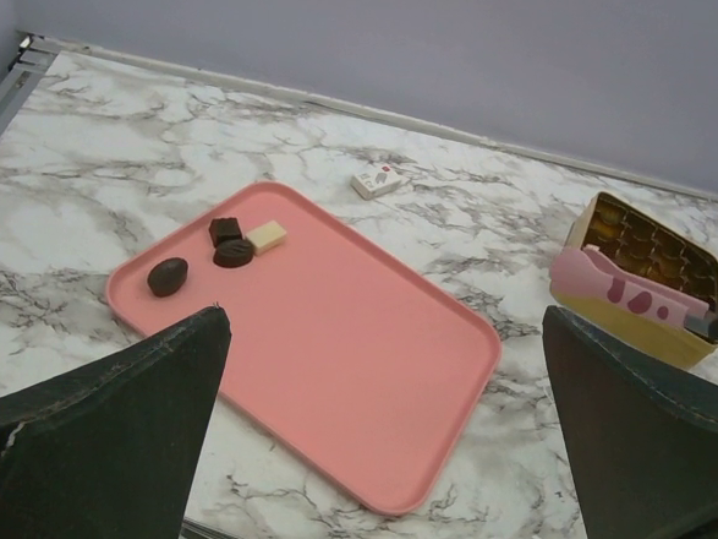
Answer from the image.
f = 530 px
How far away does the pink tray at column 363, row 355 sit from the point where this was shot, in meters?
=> 0.469
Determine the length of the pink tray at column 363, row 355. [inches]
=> 12.2
